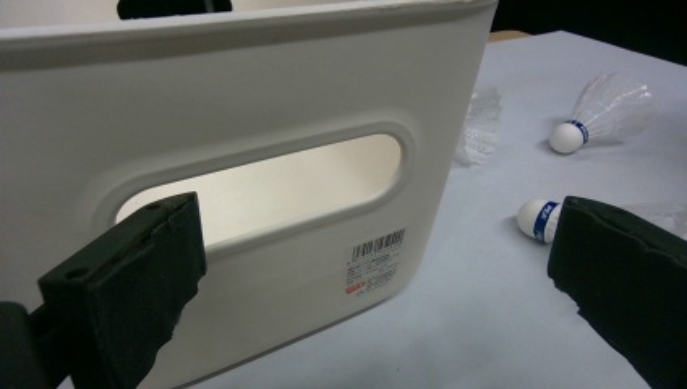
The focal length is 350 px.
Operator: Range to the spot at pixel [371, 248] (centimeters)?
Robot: Approx. 15.5 centimeters
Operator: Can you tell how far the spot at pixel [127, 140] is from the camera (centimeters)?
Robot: Approx. 8.0 centimeters
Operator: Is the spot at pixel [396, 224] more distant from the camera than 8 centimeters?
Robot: Yep
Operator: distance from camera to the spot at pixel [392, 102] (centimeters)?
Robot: Approx. 11.2 centimeters
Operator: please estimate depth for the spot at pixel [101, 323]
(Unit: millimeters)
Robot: Approx. 54 millimeters
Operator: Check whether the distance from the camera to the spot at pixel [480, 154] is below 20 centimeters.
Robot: Nope
